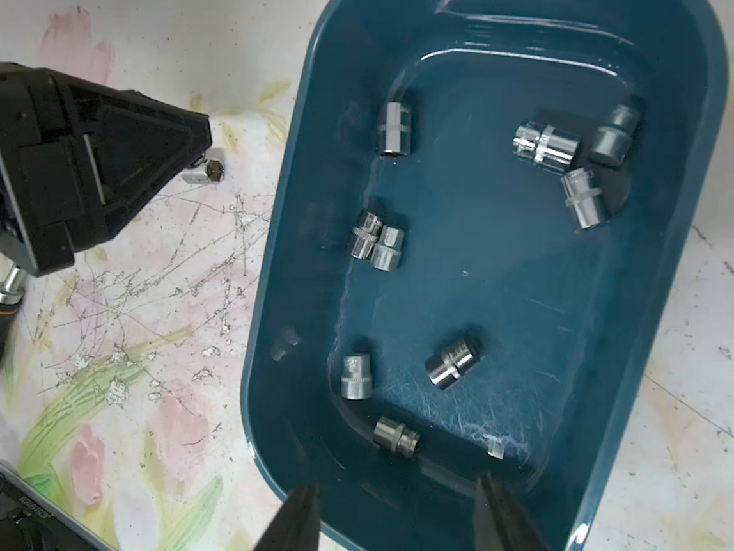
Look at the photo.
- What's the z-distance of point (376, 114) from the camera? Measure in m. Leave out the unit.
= 0.244
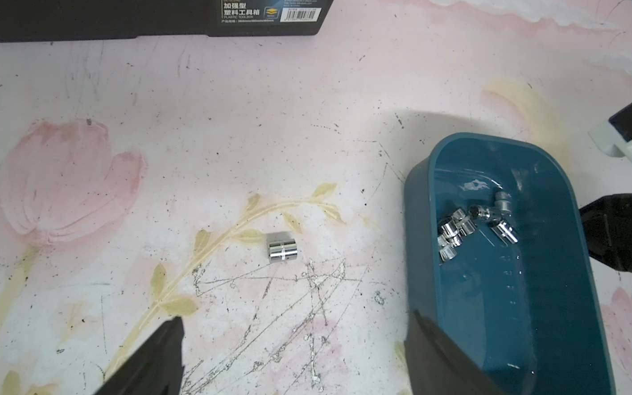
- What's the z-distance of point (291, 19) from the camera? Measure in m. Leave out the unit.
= 0.305
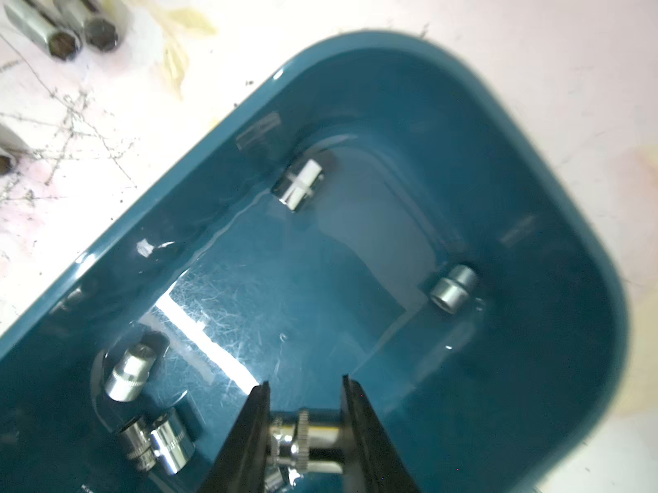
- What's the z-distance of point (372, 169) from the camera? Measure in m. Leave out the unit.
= 0.158
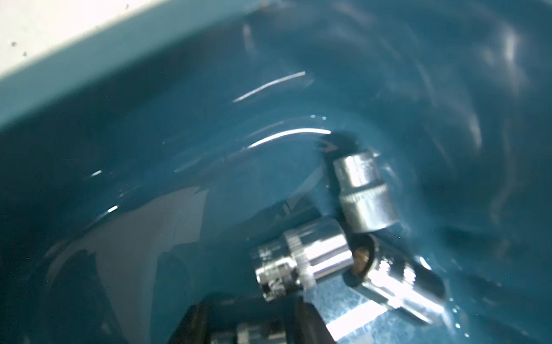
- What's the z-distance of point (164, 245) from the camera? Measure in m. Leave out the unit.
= 0.094
